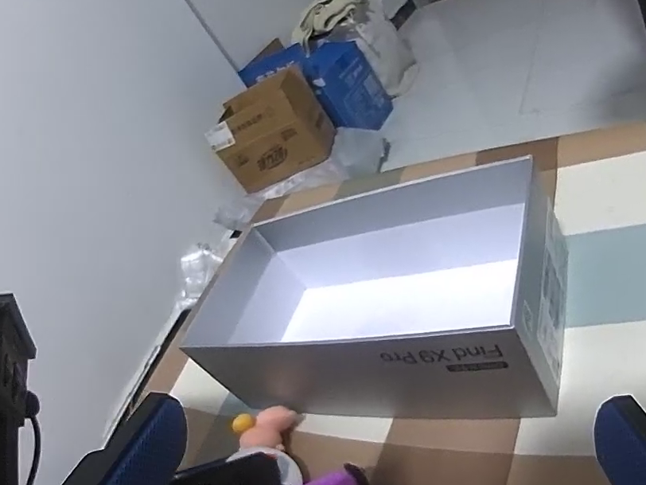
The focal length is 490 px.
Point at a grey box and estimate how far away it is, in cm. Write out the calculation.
Pixel: (421, 297)
Edges: (374, 191), (374, 415)
Size in pixels = 415 - 191 = 224 px
Actual size: about 11.4 cm
Distance from the camera = focal length * actual size / size in pixels = 490 * 11.4 / 224 = 24.9 cm
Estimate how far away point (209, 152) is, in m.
1.255
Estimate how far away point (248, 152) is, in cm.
119.2
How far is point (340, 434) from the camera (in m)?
0.232
